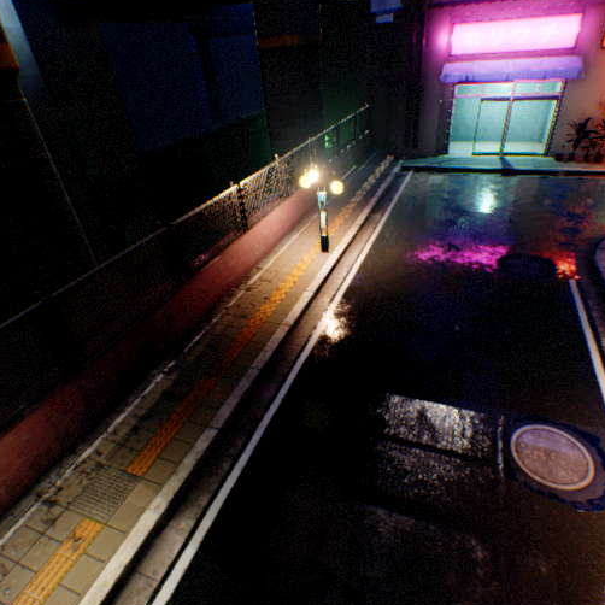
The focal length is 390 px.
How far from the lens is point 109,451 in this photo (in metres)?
5.85

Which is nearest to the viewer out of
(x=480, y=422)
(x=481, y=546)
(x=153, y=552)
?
(x=481, y=546)

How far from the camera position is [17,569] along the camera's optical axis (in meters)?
4.56

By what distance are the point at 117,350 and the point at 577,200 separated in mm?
14851

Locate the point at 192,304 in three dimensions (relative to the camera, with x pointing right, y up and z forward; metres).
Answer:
(-2.28, -0.05, 8.12)

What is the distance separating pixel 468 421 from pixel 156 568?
473 cm

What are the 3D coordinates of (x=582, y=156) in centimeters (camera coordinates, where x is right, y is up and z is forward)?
(1175, 612, 1584)

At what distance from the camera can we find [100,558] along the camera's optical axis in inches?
180

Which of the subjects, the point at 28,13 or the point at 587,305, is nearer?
the point at 587,305

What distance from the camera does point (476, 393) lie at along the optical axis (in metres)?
6.36

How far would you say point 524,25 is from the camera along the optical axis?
1483 cm

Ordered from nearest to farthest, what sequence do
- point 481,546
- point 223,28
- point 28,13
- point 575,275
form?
1. point 481,546
2. point 575,275
3. point 28,13
4. point 223,28

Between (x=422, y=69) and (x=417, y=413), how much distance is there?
52.7ft

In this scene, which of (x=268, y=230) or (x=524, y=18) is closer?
(x=268, y=230)

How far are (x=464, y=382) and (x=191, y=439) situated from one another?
4.63 metres

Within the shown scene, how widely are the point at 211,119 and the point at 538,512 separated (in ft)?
212

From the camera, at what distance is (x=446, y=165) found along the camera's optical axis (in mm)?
17114

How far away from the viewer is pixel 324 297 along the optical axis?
30.4 feet

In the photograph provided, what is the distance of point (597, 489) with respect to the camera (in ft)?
15.8

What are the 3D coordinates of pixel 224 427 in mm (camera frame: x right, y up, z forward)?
(-1224, -1986, 6120)

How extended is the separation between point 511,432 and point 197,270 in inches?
252

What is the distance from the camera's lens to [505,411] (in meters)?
6.00

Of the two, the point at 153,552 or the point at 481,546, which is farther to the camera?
the point at 153,552
